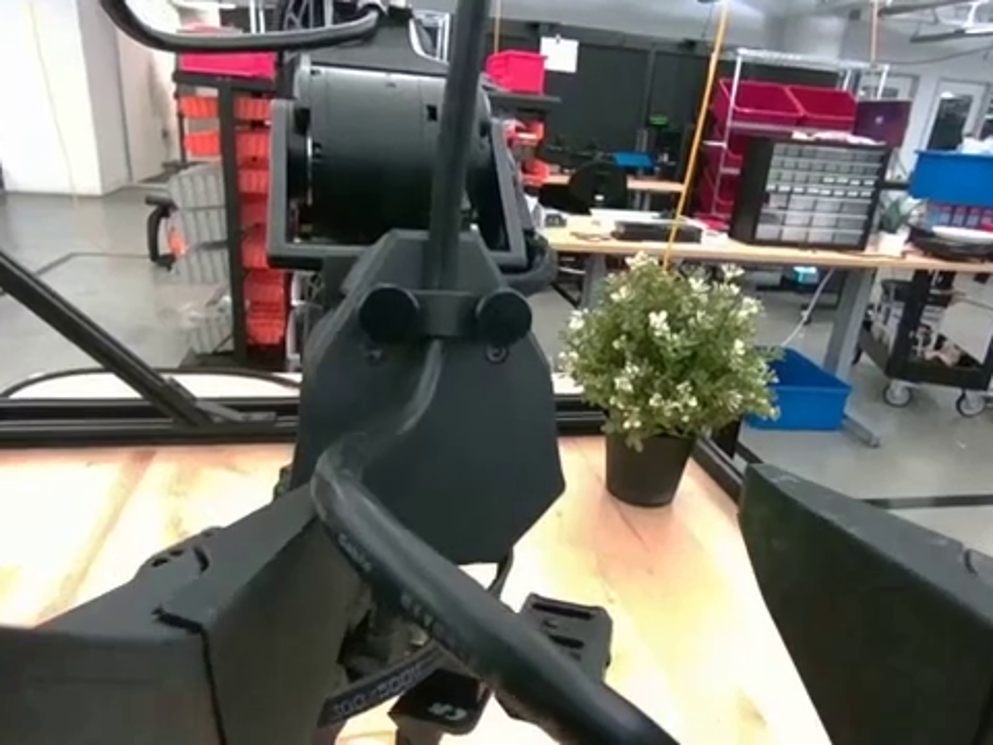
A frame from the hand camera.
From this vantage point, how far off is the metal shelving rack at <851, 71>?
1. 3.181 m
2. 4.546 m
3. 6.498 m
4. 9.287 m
2
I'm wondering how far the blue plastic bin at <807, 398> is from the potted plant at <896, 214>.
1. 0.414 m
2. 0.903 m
2
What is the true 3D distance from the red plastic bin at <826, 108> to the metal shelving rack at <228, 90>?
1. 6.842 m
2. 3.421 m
2
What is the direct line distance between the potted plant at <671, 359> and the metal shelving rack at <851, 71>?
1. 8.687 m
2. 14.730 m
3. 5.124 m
3
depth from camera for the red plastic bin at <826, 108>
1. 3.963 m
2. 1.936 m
1
